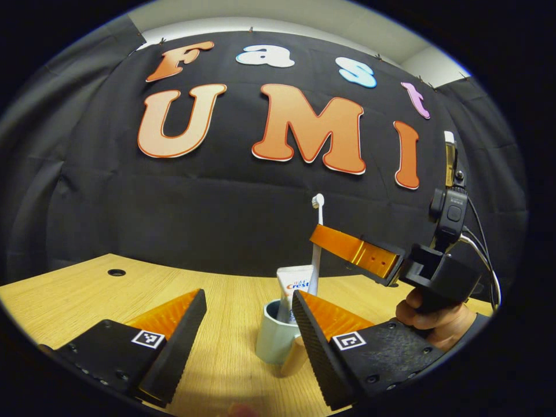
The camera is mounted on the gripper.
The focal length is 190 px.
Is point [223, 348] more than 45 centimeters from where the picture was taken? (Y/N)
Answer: N
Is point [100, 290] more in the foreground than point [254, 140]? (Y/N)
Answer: Y
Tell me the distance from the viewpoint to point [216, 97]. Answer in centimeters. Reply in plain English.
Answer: Roughly 50.5 centimeters.
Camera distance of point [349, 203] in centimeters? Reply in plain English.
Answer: The depth is 58.8 centimeters.
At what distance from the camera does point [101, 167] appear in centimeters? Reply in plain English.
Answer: 44.3 centimeters, roughly.
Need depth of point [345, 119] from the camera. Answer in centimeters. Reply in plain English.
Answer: 56.9 centimeters, roughly.
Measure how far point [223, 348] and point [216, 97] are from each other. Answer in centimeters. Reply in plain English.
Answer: roughly 76.3 centimeters
